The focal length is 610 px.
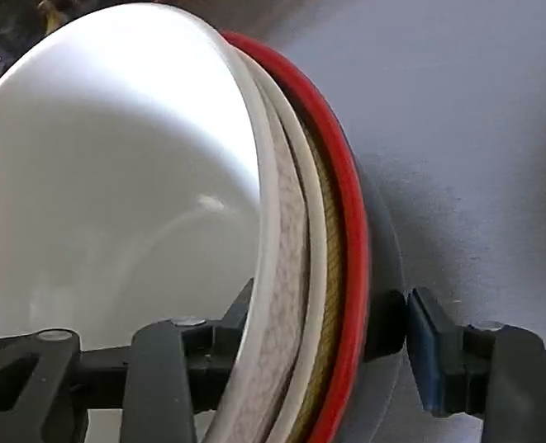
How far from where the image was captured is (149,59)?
0.540ft

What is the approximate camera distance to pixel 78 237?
0.676ft

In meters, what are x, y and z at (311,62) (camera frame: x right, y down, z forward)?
(0.024, -0.100, 0.380)

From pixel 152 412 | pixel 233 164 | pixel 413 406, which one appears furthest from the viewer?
pixel 413 406

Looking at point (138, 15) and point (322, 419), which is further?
point (138, 15)

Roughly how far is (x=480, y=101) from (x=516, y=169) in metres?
0.05

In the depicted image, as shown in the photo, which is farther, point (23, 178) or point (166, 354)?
point (23, 178)

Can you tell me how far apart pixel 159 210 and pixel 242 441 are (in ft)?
0.39

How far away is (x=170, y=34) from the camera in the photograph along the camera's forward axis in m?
0.15

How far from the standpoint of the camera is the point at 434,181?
0.30 m

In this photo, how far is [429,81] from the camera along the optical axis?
0.33 m

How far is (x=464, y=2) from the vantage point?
1.091 feet

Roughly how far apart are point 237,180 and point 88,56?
5.8 cm

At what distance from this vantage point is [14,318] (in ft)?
0.65

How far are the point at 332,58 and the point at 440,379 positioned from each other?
0.30 metres

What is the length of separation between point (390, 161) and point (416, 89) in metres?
0.04

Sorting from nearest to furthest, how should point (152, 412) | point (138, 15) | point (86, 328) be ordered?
point (152, 412), point (138, 15), point (86, 328)

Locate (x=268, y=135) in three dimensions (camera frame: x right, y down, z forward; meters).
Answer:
(-0.001, -0.016, 0.111)

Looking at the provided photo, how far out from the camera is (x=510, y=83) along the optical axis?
29.6 centimetres

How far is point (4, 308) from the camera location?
0.641 ft

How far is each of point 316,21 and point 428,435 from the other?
27.0 centimetres

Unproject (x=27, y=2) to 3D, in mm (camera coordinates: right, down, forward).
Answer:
(-179, -150, 396)

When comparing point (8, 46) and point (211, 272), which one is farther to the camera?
point (8, 46)
